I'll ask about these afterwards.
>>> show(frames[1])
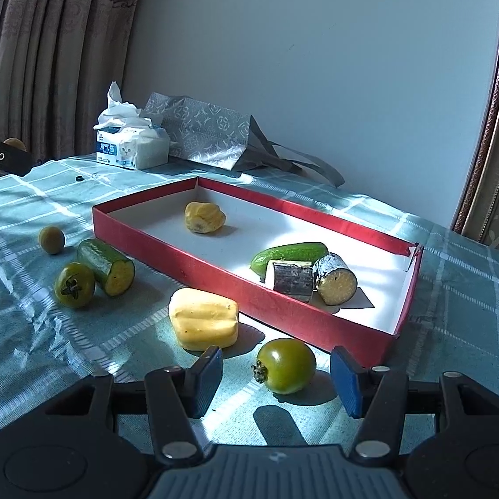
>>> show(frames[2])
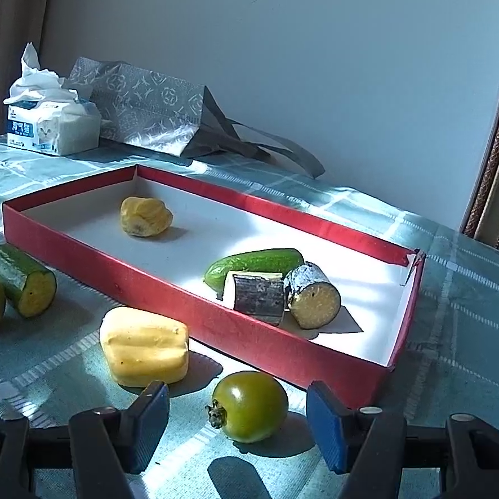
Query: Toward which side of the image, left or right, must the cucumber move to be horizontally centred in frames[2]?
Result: Right.
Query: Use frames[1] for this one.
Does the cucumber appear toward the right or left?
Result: Left.
